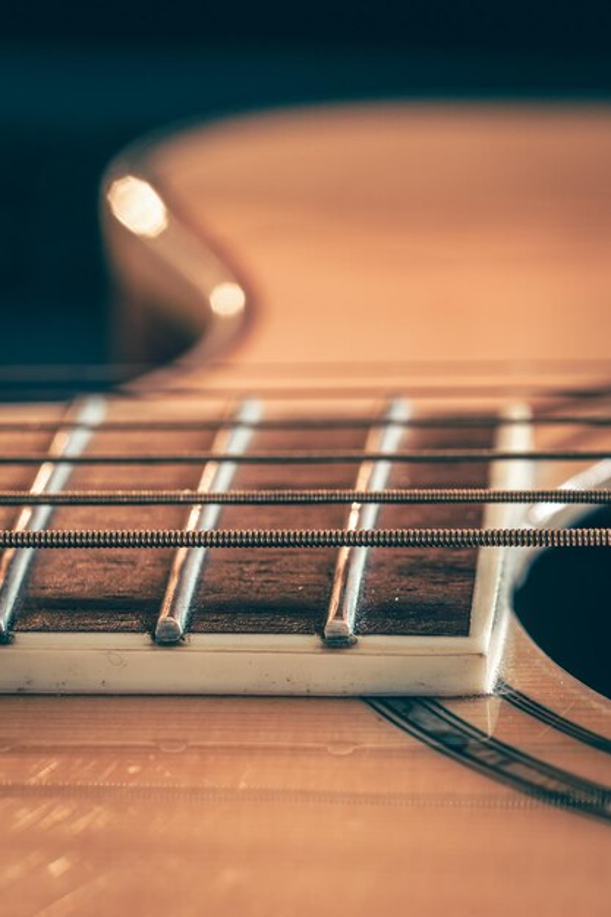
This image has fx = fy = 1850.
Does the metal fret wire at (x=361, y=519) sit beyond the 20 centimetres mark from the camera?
no
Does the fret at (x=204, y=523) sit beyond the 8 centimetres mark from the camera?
yes
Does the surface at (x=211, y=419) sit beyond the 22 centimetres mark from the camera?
no
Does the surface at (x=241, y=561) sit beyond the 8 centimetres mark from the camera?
yes
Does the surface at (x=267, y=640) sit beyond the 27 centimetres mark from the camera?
no
